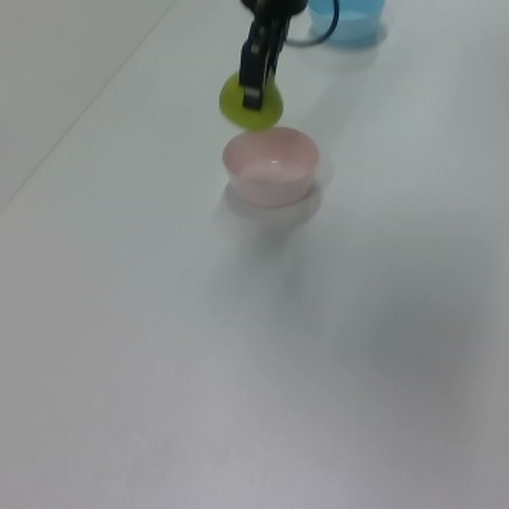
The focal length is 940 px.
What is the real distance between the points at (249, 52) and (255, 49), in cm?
0.7
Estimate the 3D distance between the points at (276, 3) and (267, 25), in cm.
2.8
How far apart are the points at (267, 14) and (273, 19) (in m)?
0.008
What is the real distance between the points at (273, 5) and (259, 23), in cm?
2.7
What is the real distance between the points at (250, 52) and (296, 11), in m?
0.066
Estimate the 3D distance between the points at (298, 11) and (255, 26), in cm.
4.8
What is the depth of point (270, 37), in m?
0.988
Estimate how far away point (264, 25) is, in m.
0.981
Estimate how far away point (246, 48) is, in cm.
97.2
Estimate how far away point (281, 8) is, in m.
0.968
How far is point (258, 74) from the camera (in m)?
0.988
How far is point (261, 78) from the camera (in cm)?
99.3
